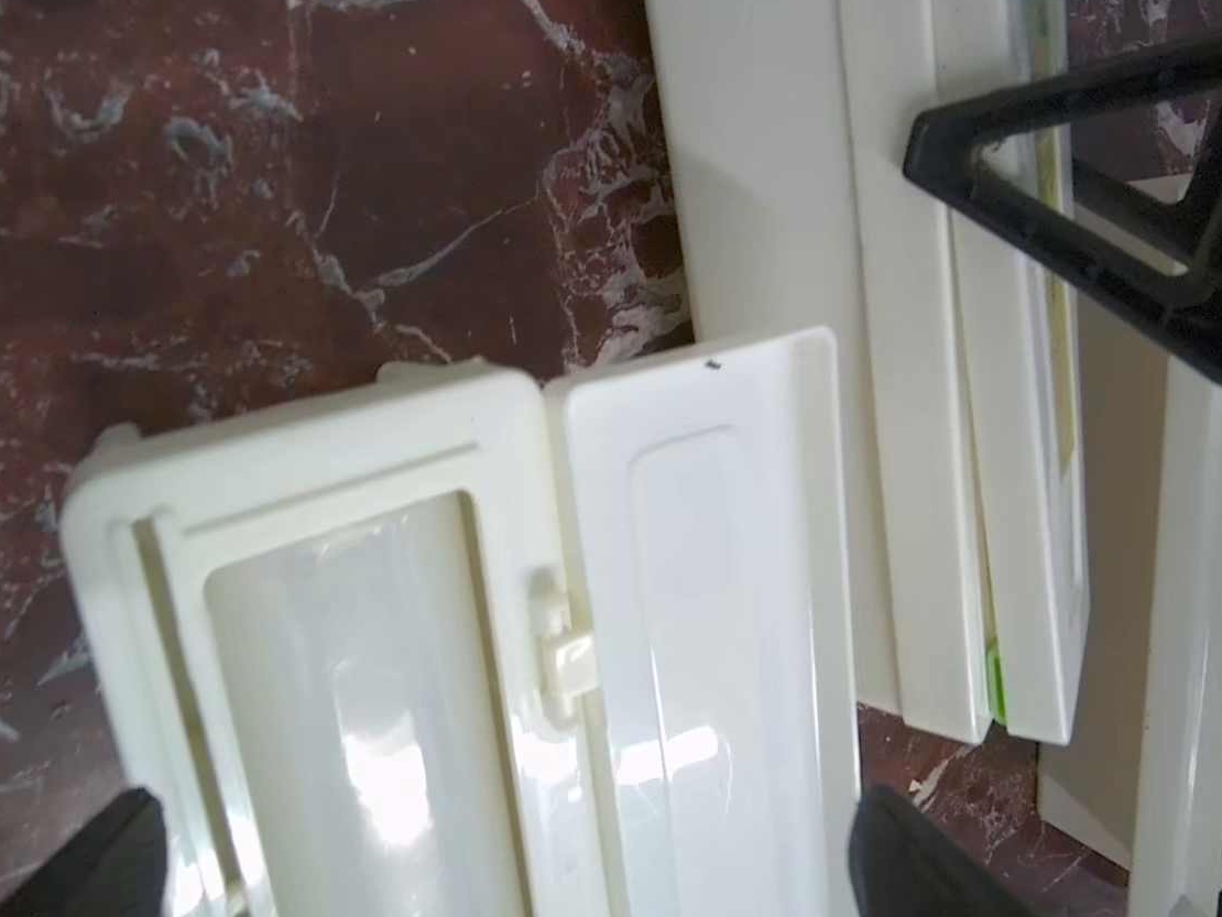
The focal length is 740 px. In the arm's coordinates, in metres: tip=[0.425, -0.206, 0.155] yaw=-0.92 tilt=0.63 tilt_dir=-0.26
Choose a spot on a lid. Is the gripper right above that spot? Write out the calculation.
Lid: pixel (348, 654)
Going straight down, the gripper lands at: (338, 625)
Gap right in the picture ≈ 0.002 m
Gap up in the picture ≈ -0.007 m
Picture right, in the arm's axes = (cos(yaw), sin(yaw)) = (cos(-0.92), sin(-0.92)) = (0.606, -0.796)
Picture up, in the arm's axes = (-sin(yaw), cos(yaw)) = (0.796, 0.606)
Move = gap right × picture right + gap up × picture up = 0.002 × (0.606, -0.796) + (-0.007) × (0.796, 0.606) = (-0.004, -0.006) m
New position = tip + move = (0.425, -0.206) + (-0.004, -0.006) = (0.421, -0.212) m
Distance to move = √((-0.004)² + (-0.006)²) = 0.007 m
Lined up (within 0.02 m)? 0.007 < 0.02, so yes
